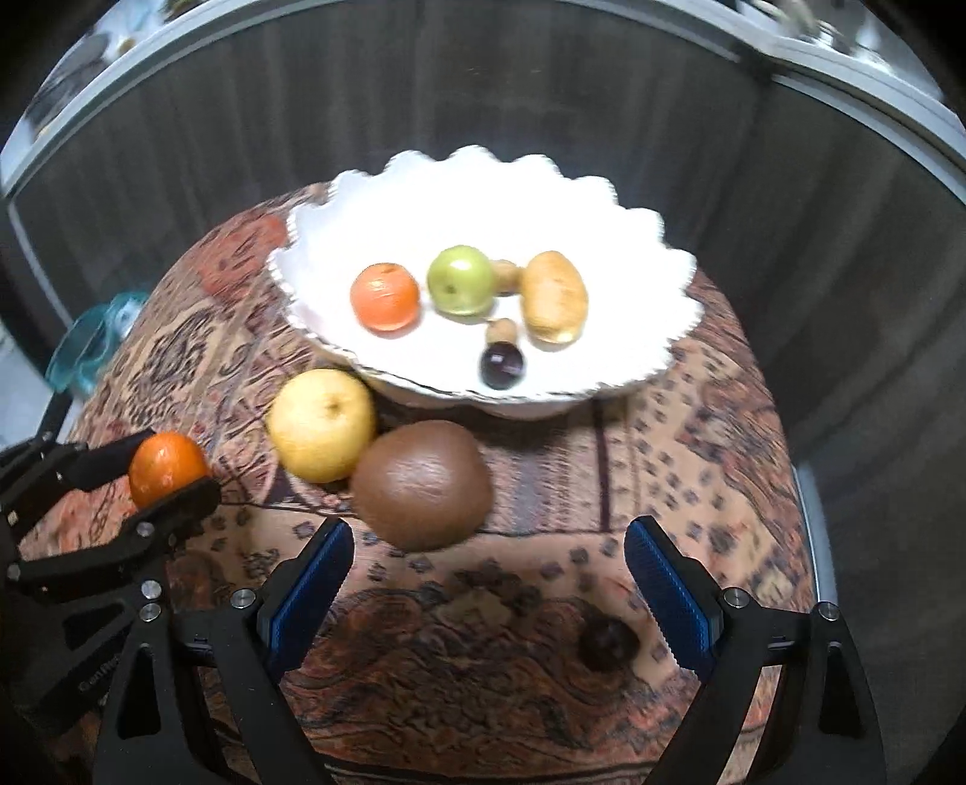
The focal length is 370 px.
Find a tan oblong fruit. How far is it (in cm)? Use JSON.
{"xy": [554, 296], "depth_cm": 22.2}
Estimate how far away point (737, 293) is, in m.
0.393
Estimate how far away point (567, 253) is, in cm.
29.0
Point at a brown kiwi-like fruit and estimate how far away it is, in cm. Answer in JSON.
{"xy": [422, 483], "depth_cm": 14.7}
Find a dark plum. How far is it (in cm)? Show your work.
Position in the image: (501, 364)
Endpoints: (480, 366), (524, 366)
Size in the image = 524 - 480 = 44 px
True size ~ 2.5 cm
Distance = focal length * true size / size in the image = 370 * 2.5 / 44 = 21.0 cm
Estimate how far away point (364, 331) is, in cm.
22.4
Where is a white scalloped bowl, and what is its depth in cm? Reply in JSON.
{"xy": [543, 200], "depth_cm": 29.4}
